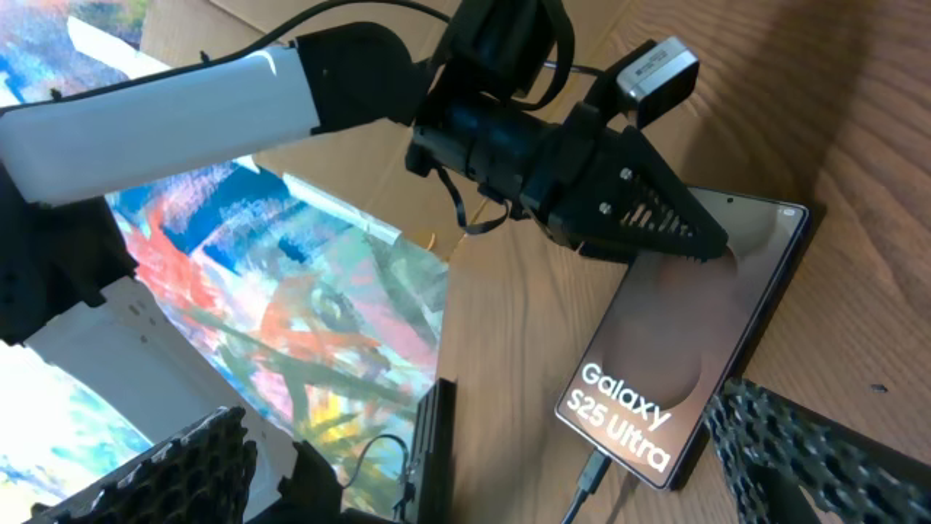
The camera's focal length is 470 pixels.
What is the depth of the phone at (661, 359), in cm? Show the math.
Actual size ≈ 17.2 cm
Endpoints: (609, 456), (750, 196)
Apparent size = √((750 − 609)² + (456 − 196)²) = 296 px
Distance = focal length × actual size ÷ apparent size = 470 × 17.2 ÷ 296 = 27.3 cm
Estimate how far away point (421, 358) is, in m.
1.107
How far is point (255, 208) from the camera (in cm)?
91.1
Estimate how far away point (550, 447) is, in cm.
34.9
